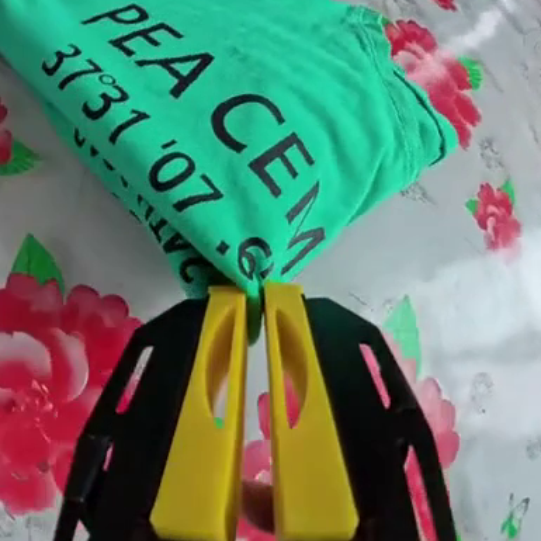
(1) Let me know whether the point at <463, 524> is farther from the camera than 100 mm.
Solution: yes
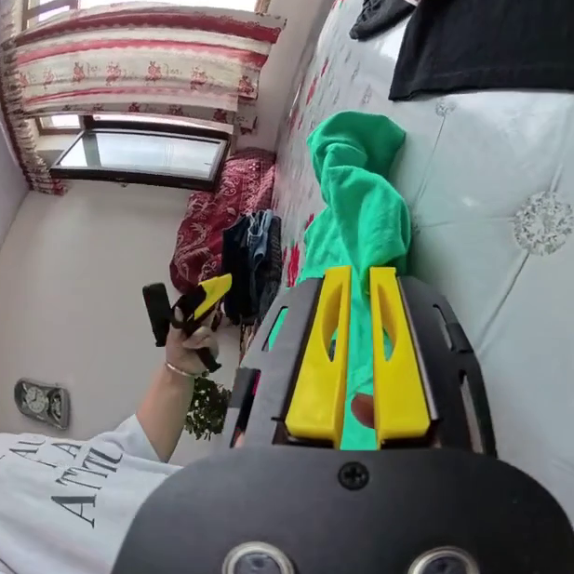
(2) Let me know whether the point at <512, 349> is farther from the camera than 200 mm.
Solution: no
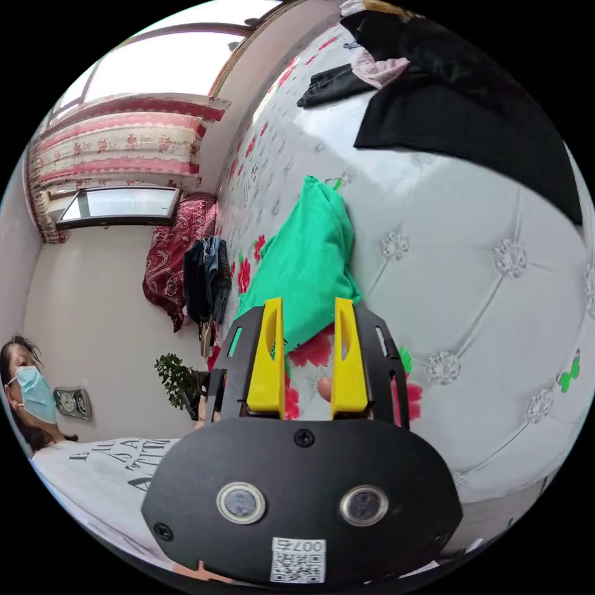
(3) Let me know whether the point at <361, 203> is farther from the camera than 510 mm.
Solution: no
